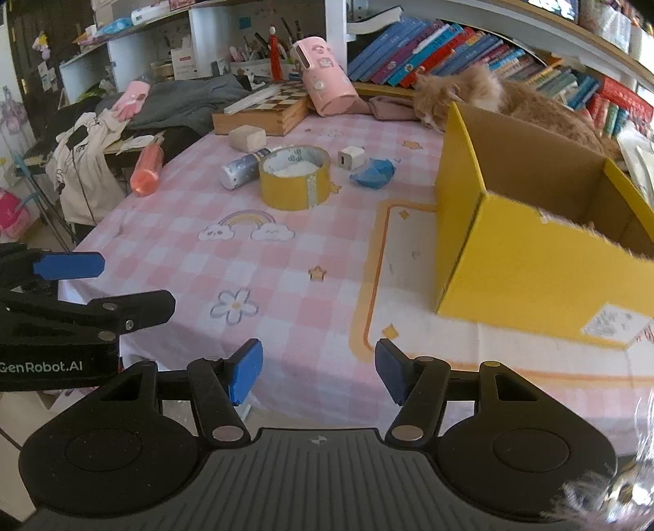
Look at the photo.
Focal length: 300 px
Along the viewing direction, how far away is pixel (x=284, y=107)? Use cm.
47.1 cm

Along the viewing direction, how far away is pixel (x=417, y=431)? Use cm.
5.5 cm

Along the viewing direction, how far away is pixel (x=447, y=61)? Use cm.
52.4 cm

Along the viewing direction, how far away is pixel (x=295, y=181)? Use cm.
31.0 cm

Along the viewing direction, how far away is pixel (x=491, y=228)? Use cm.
16.2 cm

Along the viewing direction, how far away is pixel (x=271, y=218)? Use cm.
32.7 cm

